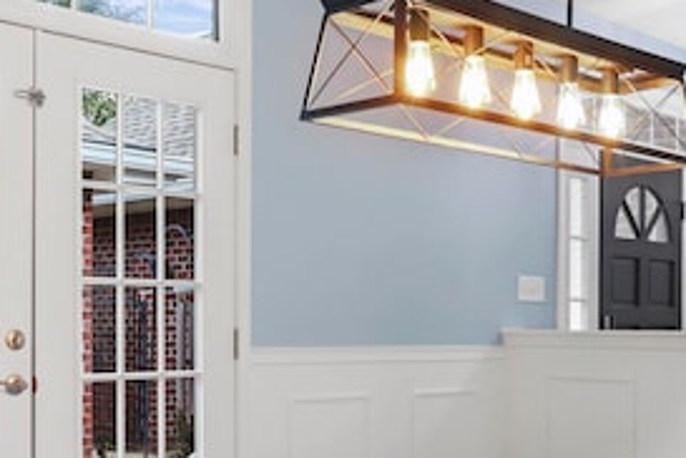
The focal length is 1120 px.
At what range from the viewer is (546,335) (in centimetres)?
506

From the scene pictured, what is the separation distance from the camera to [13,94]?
3525 mm

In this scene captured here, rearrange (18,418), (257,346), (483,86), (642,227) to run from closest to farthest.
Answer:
(483,86) < (18,418) < (257,346) < (642,227)

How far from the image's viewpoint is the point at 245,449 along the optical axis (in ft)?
13.4

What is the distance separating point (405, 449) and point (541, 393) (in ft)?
2.47

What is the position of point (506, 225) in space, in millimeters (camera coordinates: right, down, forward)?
(780, -16, 5310)

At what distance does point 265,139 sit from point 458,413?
1575 millimetres

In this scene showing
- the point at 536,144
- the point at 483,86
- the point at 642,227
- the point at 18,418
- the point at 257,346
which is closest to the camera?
the point at 483,86

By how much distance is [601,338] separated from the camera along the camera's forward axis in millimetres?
4856

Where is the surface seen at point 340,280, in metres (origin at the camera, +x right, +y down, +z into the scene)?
(-0.01, 0.21, 4.48)

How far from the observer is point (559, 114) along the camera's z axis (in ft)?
9.56

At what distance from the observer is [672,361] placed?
181 inches

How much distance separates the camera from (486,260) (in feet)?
17.0

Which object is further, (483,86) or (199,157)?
(199,157)

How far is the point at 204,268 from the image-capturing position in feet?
13.1

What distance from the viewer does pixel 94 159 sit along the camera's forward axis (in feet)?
12.2

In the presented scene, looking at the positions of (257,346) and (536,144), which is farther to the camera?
(536,144)

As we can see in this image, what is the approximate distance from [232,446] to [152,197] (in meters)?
0.95

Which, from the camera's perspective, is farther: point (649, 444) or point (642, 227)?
point (642, 227)

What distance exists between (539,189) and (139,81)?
236cm

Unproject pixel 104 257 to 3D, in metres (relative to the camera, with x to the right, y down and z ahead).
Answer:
(-0.79, 0.10, 3.74)

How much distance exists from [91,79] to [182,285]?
77cm

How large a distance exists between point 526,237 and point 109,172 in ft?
7.73
